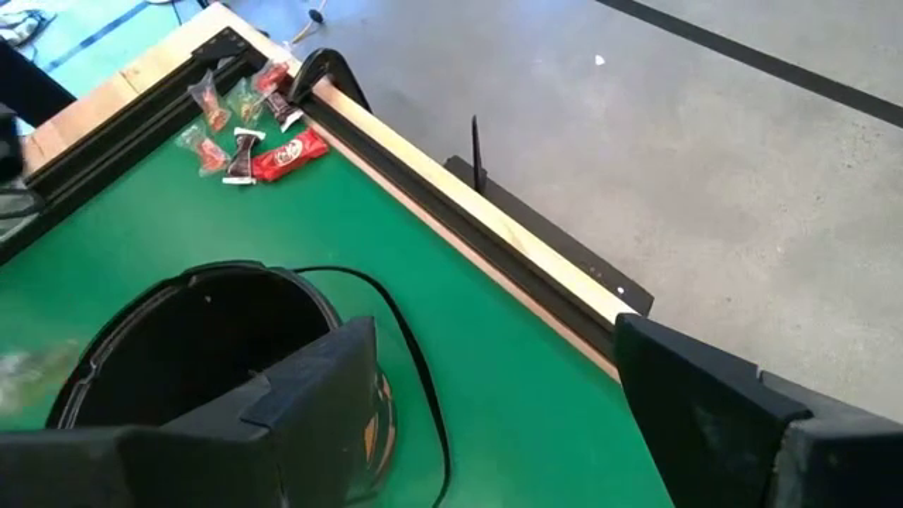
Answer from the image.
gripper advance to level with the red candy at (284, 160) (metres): 0.376
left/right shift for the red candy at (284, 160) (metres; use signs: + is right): -0.190
